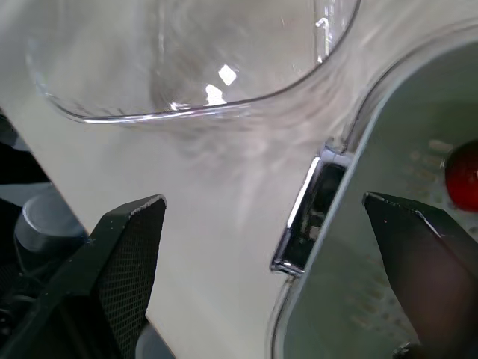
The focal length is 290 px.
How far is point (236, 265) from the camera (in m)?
0.185
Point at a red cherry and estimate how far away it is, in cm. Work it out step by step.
Pixel: (461, 164)
Opposite edges: (461, 146), (461, 209)
Apparent size = 209 − 146 = 63 px
True size ≈ 2.8 cm
Distance = focal length × true size ÷ apparent size = 290 × 2.8 ÷ 63 = 12.9 cm
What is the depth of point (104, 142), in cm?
22.5
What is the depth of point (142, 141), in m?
0.214
